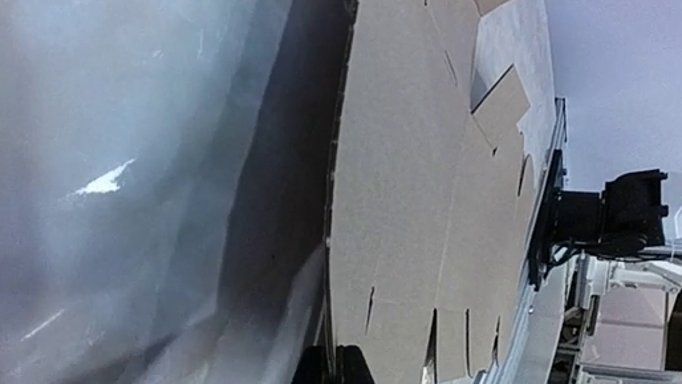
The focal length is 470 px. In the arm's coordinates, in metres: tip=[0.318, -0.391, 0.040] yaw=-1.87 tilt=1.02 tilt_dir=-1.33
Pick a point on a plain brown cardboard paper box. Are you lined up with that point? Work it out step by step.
Plain brown cardboard paper box: at (433, 190)
Going straight down, the gripper lands at: (229, 329)
Gap right in the image ≈ 0.122 m
Gap up in the image ≈ 0.023 m
Image right, in the arm's axes = (cos(yaw), sin(yaw)) = (cos(-1.87), sin(-1.87)) = (-0.295, -0.956)
Image up, in the arm's axes = (-sin(yaw), cos(yaw)) = (0.956, -0.295)
Move = gap right * image right + gap up * image up = 0.122 * (-0.295, -0.956) + 0.023 * (0.956, -0.295) = (-0.014, -0.123) m
Goal = tip + move = (0.318, -0.391) + (-0.014, -0.123) = (0.304, -0.514) m
Distance to move = sqrt((-0.014)^2 + (-0.123)^2) = 0.124 m
Lined up (within 0.02 m)? 0.124 >= 0.02, so no
